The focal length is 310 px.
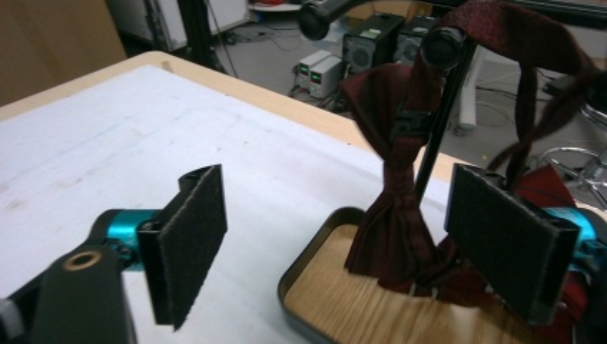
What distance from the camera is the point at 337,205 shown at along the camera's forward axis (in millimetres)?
284

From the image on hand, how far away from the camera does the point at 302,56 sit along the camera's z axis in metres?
2.075

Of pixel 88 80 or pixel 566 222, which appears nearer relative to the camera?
pixel 566 222

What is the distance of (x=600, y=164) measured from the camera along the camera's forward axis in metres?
0.991

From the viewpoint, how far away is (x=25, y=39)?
4.516 feet

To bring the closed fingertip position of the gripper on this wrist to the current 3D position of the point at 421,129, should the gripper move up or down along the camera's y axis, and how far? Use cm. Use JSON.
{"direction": "up", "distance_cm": 2.7}

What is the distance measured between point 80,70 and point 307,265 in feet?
6.126

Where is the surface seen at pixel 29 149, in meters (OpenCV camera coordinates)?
(-0.319, -0.025, 0.360)

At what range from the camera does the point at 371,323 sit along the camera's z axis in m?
0.204

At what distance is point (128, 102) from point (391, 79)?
0.409 m

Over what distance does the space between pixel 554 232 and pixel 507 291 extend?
2.2cm

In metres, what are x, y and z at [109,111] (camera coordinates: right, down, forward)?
(-0.262, -0.082, 0.418)

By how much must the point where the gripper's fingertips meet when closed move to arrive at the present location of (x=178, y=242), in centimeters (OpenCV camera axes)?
(-3.8, 1.0, -4.1)

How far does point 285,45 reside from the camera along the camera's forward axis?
87.68 inches

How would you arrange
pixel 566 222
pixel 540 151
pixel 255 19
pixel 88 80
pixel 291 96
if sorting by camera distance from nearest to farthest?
pixel 566 222 < pixel 88 80 < pixel 540 151 < pixel 291 96 < pixel 255 19

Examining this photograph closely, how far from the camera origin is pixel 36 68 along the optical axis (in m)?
1.445

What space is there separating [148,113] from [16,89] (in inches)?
60.37

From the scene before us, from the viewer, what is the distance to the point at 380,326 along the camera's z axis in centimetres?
20.2

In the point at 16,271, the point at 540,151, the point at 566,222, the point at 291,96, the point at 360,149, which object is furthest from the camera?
the point at 291,96

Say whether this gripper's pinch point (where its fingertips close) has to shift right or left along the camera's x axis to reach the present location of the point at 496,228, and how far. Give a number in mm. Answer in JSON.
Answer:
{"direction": "right", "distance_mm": 41}

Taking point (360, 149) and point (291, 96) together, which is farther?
point (291, 96)

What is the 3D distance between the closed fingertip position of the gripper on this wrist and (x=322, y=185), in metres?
0.193

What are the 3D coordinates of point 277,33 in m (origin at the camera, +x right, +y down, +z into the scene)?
(-0.201, -1.058, 2.384)

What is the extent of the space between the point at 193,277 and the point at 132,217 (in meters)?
0.022

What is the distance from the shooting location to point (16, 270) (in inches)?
9.62

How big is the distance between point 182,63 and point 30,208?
0.359 m

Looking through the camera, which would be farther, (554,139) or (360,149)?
(554,139)
